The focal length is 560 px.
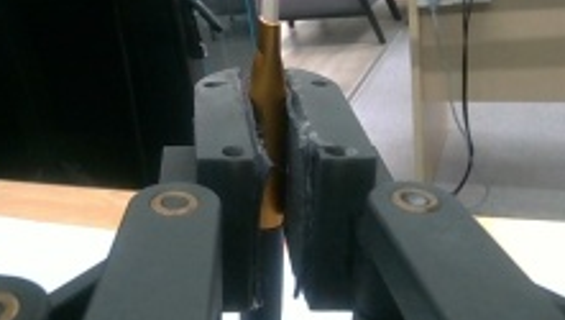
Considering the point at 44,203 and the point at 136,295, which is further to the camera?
the point at 44,203

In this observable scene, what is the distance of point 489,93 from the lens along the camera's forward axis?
150.8 cm

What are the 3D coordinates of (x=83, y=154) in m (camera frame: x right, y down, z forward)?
(-0.591, -0.015, 1.591)

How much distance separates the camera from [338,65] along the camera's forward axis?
10.537 feet

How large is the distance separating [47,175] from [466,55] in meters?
1.198

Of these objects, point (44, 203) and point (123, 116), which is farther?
point (123, 116)

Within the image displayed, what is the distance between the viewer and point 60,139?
1584 millimetres

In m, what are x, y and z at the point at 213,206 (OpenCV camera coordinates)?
(-0.009, 0.006, 0.073)

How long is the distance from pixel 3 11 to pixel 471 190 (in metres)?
1.457

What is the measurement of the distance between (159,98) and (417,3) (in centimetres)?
73.4

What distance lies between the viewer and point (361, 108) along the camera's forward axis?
8.386ft

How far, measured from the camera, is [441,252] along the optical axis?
6.6 cm

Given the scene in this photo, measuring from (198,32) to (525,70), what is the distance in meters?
0.871

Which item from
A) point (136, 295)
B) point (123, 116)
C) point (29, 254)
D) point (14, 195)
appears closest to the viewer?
point (136, 295)

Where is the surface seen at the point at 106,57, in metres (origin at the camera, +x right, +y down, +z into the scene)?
(-0.465, -0.270, 1.413)

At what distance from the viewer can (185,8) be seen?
153.5 centimetres

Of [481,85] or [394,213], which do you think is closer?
[394,213]

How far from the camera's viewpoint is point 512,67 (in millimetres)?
1458

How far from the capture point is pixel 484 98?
151.8 centimetres

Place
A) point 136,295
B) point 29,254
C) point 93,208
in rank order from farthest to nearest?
point 93,208 > point 29,254 > point 136,295

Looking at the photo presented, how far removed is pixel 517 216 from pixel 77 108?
4.201 ft

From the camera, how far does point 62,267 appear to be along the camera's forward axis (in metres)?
0.452

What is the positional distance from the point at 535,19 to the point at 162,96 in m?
0.966
